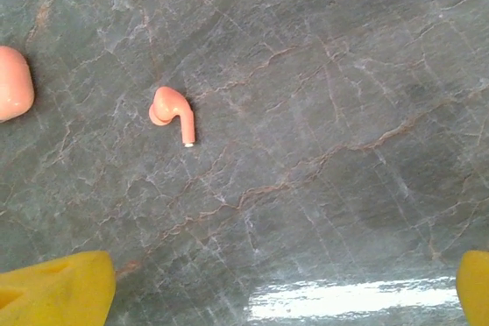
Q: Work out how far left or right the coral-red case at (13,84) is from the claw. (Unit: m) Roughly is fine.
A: 0.17 to the left
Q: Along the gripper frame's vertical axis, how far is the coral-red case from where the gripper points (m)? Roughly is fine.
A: 0.01 up
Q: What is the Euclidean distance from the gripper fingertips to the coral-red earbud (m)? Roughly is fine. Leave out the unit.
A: 0.11
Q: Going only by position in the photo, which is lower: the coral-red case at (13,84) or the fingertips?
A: the fingertips
